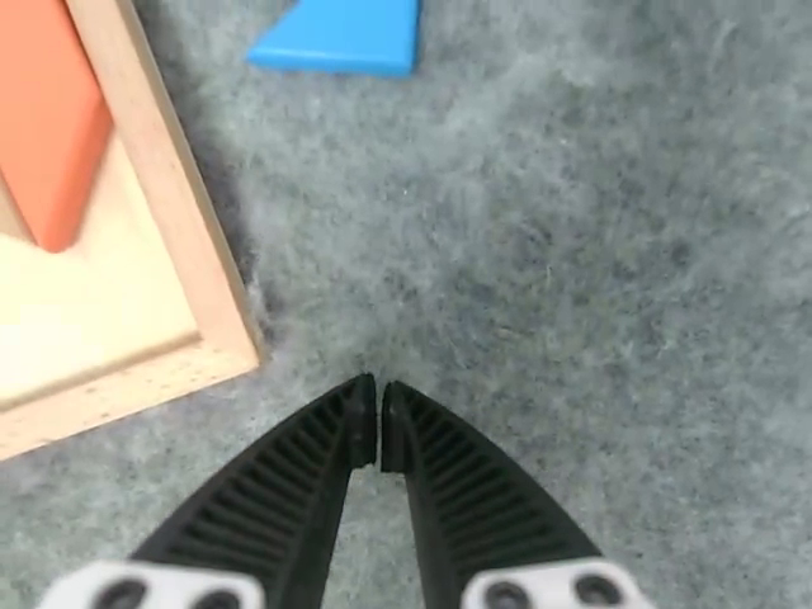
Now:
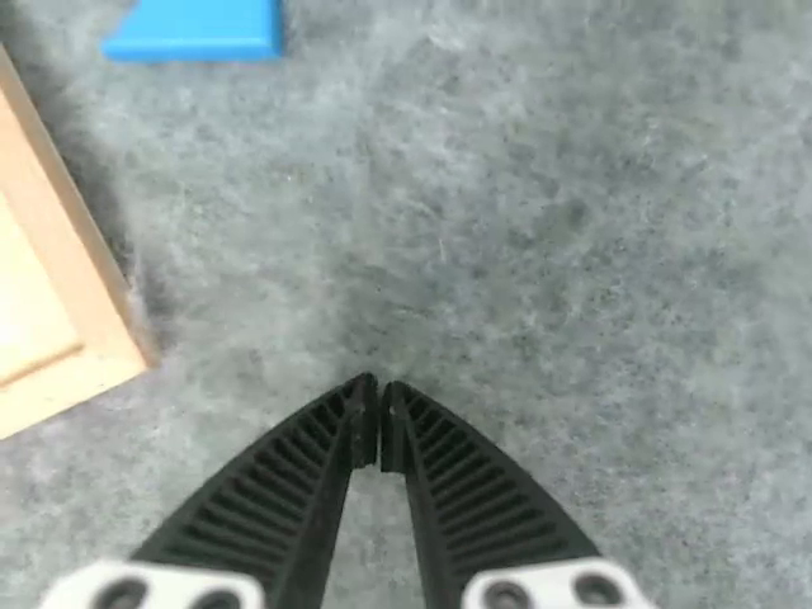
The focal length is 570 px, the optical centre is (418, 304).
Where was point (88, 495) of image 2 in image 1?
[182, 476]
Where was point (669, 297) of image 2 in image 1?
[759, 339]
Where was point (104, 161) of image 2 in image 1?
[231, 161]
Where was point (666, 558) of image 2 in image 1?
[726, 589]
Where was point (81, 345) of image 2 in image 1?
[199, 337]
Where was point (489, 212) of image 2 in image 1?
[595, 242]
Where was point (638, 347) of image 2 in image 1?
[723, 384]
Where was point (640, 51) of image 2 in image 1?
[757, 101]
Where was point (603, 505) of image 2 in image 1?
[672, 533]
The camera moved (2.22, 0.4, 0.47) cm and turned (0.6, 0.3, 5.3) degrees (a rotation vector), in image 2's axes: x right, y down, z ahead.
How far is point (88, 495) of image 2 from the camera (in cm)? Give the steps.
Same point in image 1: (182, 476)
Lens distortion: small
Without the rotation = (182, 476) rotated by (-0.6, -0.3, -5.3) degrees = (195, 504)
Parallax in x = 195 - 88 = 107 px
Pixels from centre = 195 - 418 = -223 px
Depth = (focal length * move right - pixels from centre * move ahead) / parallax = (570 * 2.22 - (-223) * 0.47) / 107 = (1265.4 - (-104.81)) / 107 = 1370.21 / 107 = 12.8 cm
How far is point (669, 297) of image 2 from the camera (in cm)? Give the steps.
Same point in image 1: (759, 339)
Lens distortion: small
Without the rotation = (759, 339) rotated by (-0.6, -0.3, -5.3) degrees = (757, 313)
Parallax in x = 757 - 669 = 88 px
Pixels from centre = 757 - 418 = 339 px
Depth = (focal length * move right - pixels from centre * move ahead) / parallax = (570 * 2.22 - 339 * 0.47) / 88 = (1265.4 - 159.33) / 88 = 1106.07 / 88 = 12.6 cm
